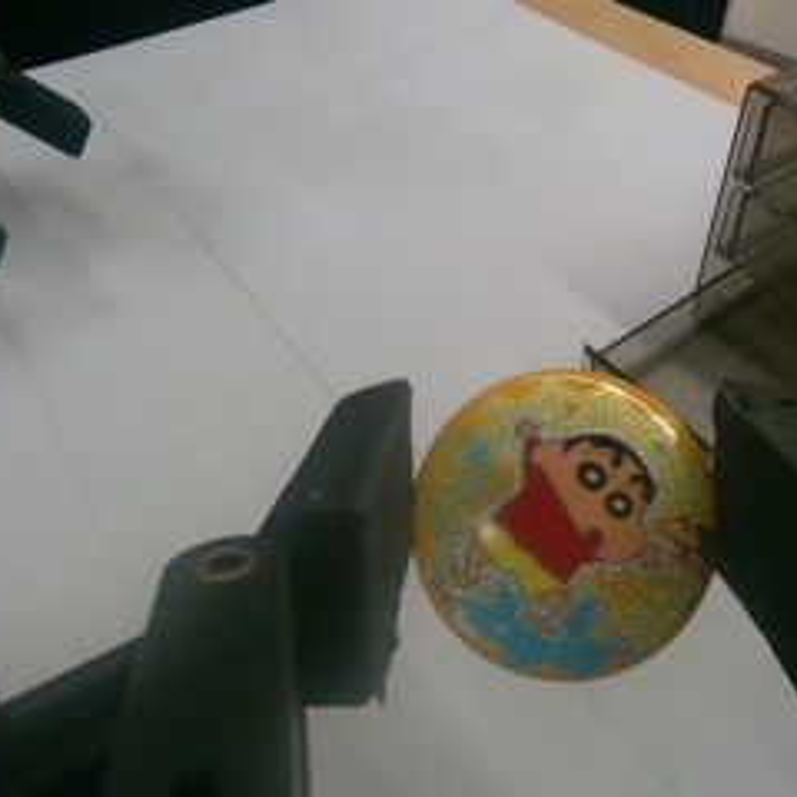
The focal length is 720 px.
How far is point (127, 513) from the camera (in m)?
0.247
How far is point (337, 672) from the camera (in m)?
0.072
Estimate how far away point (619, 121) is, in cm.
41.1
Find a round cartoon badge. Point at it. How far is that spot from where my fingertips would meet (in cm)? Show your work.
Where the fingertips would meet: at (557, 439), depth ~ 11.2 cm
Round cartoon badge: at (562, 496), depth ~ 8.4 cm
Forward = object depth - fingertip depth = 8.4 - 11.2 = -2.8 cm
Right of the fingertips ~ -0.2 cm
Down from the fingertips ~ 0.5 cm
Total distance = sqrt(forward**2 + right**2 + down**2) = sqrt((-2.8)**2 + (-0.2)**2 + 0.5**2) = 2.9 cm
